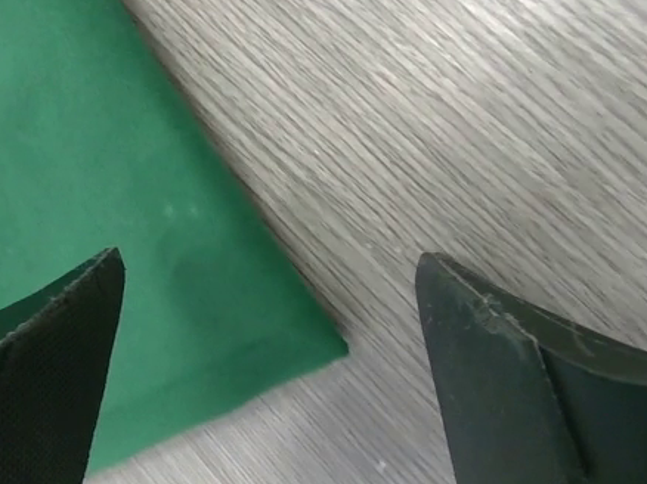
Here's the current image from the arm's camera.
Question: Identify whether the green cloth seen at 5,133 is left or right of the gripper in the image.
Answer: Left

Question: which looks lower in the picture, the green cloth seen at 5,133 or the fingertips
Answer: The fingertips

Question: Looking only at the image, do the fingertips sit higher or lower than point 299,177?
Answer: Lower

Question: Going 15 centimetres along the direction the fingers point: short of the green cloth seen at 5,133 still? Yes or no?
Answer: No

